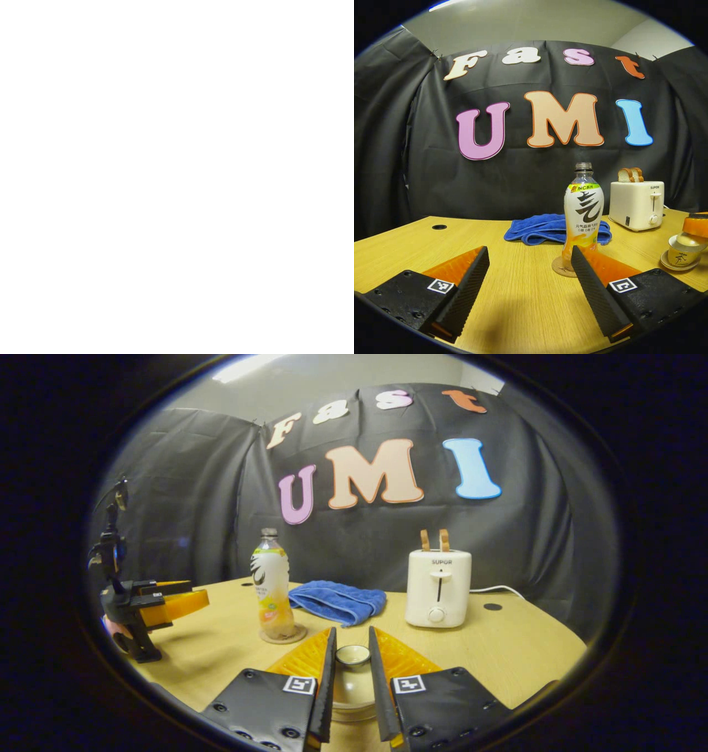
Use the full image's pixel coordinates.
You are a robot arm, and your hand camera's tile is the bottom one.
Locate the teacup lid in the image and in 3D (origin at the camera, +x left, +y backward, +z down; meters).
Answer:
(353, 680), at (0.001, -0.096, 0.097)

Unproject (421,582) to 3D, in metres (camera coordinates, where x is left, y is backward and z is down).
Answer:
(-0.137, -0.347, 0.060)

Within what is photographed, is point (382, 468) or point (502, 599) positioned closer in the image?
point (502, 599)

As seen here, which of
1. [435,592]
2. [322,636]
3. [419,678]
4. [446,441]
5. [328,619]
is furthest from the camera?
[446,441]

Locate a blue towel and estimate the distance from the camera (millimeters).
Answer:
(337, 601), 445 millimeters

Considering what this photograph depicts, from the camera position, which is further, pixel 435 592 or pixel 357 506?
pixel 357 506

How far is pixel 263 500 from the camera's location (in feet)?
3.22

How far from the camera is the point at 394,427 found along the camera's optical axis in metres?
0.62

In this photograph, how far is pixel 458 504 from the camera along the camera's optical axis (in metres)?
0.58

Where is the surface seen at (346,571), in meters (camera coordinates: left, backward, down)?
(0.040, -0.793, 0.074)

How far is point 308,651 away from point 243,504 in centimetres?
133.0

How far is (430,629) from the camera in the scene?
345 mm

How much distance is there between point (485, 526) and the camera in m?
0.53

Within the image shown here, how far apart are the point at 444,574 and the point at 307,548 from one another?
698 mm

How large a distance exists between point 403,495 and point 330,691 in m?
0.71

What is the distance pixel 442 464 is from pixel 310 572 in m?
0.84

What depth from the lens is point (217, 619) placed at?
1.143ft

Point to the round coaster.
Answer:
(283, 636)

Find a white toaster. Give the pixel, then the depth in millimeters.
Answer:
(438, 589), 327 millimeters

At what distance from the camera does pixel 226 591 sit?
2.075 feet

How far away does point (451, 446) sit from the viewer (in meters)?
0.54
